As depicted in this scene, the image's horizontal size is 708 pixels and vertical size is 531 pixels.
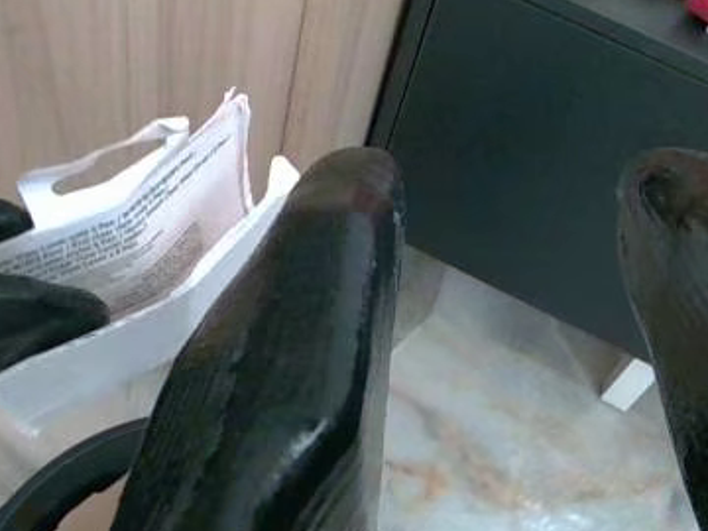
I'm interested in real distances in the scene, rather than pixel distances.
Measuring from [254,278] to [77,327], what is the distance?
15.5cm

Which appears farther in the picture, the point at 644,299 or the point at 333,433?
the point at 644,299

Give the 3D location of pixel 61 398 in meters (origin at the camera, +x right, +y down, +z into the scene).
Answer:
(-0.080, 0.036, 0.225)

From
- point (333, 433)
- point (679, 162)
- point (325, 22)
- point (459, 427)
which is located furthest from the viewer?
point (459, 427)

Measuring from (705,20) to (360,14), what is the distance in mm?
250

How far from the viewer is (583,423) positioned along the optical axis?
0.837 metres

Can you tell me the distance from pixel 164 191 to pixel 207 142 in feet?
0.061

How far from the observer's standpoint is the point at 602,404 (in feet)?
2.782

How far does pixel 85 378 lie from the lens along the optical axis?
0.223 meters

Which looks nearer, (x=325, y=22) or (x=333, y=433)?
(x=333, y=433)

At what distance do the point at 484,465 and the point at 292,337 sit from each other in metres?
0.783

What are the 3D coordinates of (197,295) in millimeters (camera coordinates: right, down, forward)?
(-43, 8, 223)

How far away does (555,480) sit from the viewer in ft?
2.656

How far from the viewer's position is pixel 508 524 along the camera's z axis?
78.2 centimetres

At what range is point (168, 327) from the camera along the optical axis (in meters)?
0.225

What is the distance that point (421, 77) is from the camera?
563 mm

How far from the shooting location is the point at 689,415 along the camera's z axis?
0.262ft

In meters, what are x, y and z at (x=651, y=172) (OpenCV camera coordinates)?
(0.034, -0.010, 0.088)

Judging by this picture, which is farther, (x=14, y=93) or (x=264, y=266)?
(x=14, y=93)

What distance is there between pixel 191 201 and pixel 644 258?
16.5 cm

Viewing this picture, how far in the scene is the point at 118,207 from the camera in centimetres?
21.7

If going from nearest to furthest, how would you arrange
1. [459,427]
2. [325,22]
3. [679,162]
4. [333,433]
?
1. [333,433]
2. [679,162]
3. [325,22]
4. [459,427]
